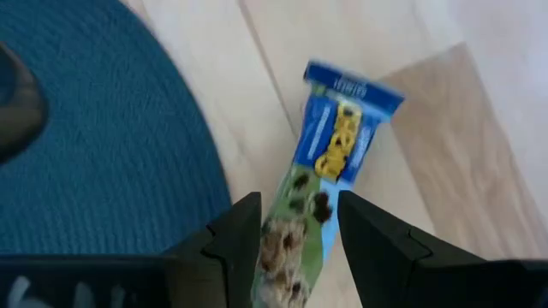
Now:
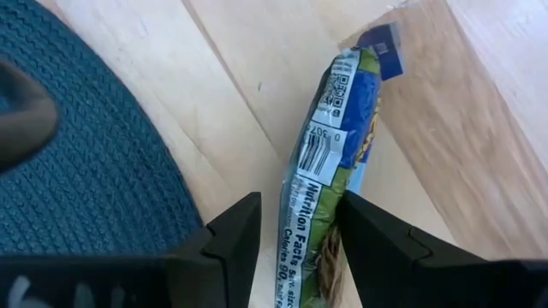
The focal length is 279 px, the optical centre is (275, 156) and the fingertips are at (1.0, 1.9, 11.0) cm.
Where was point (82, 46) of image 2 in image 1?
[162, 52]
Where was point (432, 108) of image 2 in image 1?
[447, 147]
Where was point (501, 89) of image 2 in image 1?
[510, 141]
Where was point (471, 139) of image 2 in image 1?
[477, 182]
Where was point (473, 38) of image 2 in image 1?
[490, 90]
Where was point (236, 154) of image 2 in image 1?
[271, 157]
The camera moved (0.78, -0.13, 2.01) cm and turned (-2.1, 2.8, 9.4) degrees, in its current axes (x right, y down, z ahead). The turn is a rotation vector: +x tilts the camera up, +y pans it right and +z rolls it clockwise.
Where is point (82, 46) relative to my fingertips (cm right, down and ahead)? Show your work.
Match in image 1: (162, 52)
Lens distortion: small
With the camera's turn undone = (162, 52) rotated by (2.1, -2.8, -9.4) degrees = (127, 60)
Shift in x = 127 − 82 = 45 px
Pixels from centre = 127 − 275 = -148 px
Depth = (focal length × move right − pixels from centre × move ahead) ÷ shift = (279 × 0.78 − (-148) × 2.01) ÷ 45 = (217.62 − (-297.48)) ÷ 45 = 515.1 ÷ 45 = 11.4 cm
Right of the camera ≈ -8.0 cm
Down from the camera ≈ -4.6 cm
From the fingertips = (right, down, depth) − fingertips = (-8.0, -4.6, 11.4) − (1.0, 1.9, 11.0) = (-9.0, -6.5, 0.4) cm
Between the fingers? no
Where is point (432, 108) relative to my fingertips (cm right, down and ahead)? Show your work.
Match in image 1: (447, 147)
Lens distortion: small
With the camera's turn undone = (447, 147) rotated by (2.1, -2.8, -9.4) degrees = (425, 111)
Shift in x = 425 − 432 = -7 px, too small to triangulate
Estimated depth ≈ 11.2 cm
Right of the camera = (x − centre x) × depth ÷ focal length = (432 − 275) × 11.2 ÷ 279 = 6.3 cm
Down from the camera = (y − centre y) × depth ÷ focal length = (108 − 156) × 11.2 ÷ 279 = -1.9 cm
From the fingertips = (right, down, depth) − fingertips = (6.3, -1.9, 11.2) − (1.0, 1.9, 11.0) = (5.3, -3.8, 0.2) cm
Between the fingers? no
